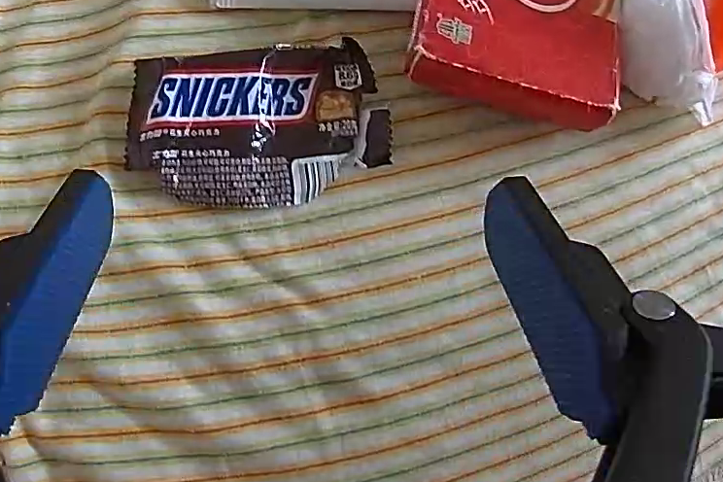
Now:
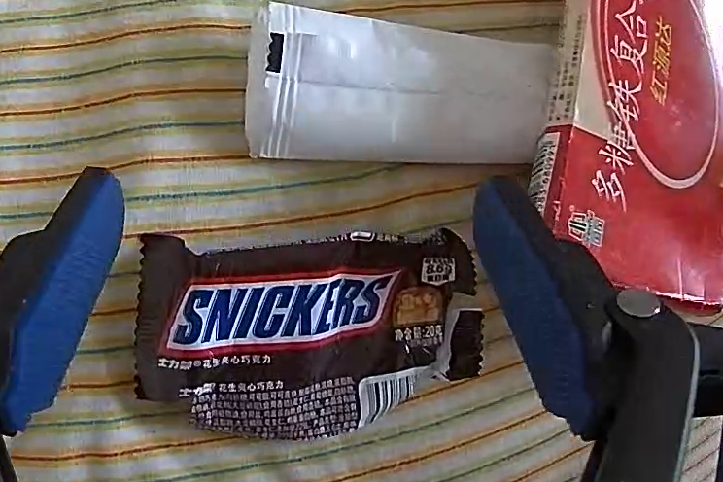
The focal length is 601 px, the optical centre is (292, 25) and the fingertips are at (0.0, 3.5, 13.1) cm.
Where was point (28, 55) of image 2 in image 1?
out of view
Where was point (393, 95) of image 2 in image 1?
out of view
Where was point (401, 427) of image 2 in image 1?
[332, 209]
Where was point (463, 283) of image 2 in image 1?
[368, 86]
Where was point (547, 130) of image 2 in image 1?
out of view
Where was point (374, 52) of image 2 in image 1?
out of view
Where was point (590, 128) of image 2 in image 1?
out of view
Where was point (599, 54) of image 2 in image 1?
out of view
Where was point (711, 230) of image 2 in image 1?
[591, 49]
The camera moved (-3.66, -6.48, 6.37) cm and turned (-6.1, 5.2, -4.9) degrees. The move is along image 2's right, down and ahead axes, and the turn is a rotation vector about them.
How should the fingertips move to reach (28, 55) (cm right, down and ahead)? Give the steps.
In image 1: out of view, so can't triangulate
Depth by eye ≈ 15.1 cm
Right of the camera ≈ -7.1 cm
Down from the camera ≈ 0.8 cm
Offset = (right, down, depth) − fingertips = (-7.1, 0.8, 15.1) − (0.0, 3.5, 13.1) = (-7.1, -2.7, 2.0) cm
Between the fingers? no
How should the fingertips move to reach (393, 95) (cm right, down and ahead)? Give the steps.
In image 1: out of view, so can't triangulate
Depth by eye ≈ 15.1 cm
Right of the camera = (x − centre x) × depth / focal length = (393 − 292) × 15.1 / 601 = 2.5 cm
Down from the camera = (y − centre y) × depth / focal length = (95 − 25) × 15.1 / 601 = 1.8 cm
Offset = (right, down, depth) − fingertips = (2.5, 1.8, 15.1) − (0.0, 3.5, 13.1) = (2.5, -1.7, 2.0) cm
Between the fingers? no
